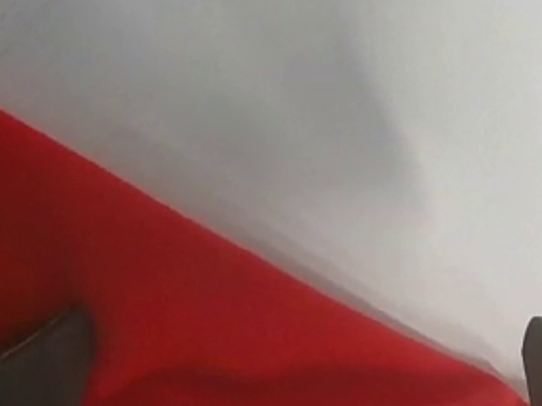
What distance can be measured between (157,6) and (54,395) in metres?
0.072

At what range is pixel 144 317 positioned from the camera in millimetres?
143

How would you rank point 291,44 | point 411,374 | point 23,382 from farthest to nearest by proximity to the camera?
point 411,374
point 291,44
point 23,382

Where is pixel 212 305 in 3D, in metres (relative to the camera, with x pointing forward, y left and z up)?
(0.149, 0.012, -0.022)

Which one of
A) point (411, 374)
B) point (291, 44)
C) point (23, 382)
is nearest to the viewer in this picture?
point (23, 382)

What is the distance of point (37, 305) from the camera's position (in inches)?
5.26

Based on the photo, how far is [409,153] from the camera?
6.82 inches

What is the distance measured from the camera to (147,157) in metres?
0.141

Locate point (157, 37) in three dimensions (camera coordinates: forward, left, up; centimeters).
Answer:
(13.4, 2.1, 3.1)

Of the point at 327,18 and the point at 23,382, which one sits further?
the point at 327,18

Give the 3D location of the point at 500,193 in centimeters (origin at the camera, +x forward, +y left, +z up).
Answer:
(19.4, -6.5, 0.3)

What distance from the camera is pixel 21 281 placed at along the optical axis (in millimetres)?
131

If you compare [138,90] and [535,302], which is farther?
[535,302]

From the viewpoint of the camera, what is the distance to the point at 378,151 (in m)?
0.169

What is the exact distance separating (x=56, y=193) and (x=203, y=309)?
0.129 feet

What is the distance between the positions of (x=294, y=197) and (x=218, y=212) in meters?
0.019

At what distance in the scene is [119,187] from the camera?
0.134 m

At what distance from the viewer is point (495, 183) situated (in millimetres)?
191

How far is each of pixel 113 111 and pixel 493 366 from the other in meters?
0.154

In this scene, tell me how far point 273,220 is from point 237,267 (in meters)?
0.016

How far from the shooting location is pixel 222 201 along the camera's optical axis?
0.153m

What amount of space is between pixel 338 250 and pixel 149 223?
0.177 ft

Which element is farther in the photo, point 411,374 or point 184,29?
point 411,374
